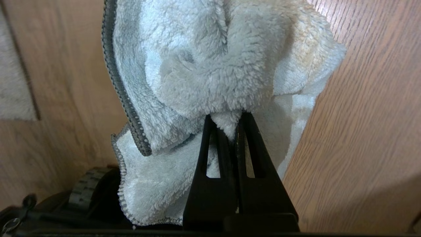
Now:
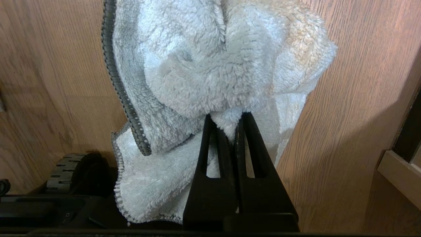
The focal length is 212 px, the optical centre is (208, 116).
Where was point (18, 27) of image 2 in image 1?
[54, 47]
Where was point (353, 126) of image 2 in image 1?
[389, 176]
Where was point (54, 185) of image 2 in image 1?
[76, 201]
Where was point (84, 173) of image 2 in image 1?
[104, 191]
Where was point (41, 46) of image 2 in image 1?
[73, 66]
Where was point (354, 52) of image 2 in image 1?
[402, 100]
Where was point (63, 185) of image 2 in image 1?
[83, 202]
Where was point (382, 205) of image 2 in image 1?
out of view
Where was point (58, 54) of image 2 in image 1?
[88, 75]
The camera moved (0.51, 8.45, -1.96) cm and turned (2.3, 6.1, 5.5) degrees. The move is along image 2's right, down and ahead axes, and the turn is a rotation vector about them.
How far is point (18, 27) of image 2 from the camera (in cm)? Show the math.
Match in image 1: (54, 47)
Lens distortion: small
Corrected for the turn = (54, 47) rotated by (-2.3, -6.1, -5.5) degrees = (12, 68)
Shift in y = 68 - 27 = 41 px
Pixels from centre = 68 - 116 = -48 px
Depth = (focal length × move down - pixels from centre × move ahead) / shift = (212 × 8.45 - (-48) × (-1.96)) / 41 = (1791.4 - 94.08) / 41 = 1697.32 / 41 = 41.4 cm
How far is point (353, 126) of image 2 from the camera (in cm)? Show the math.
Match in image 1: (389, 176)
Lens distortion: too large to triangulate
Estimated depth ≈ 48.4 cm
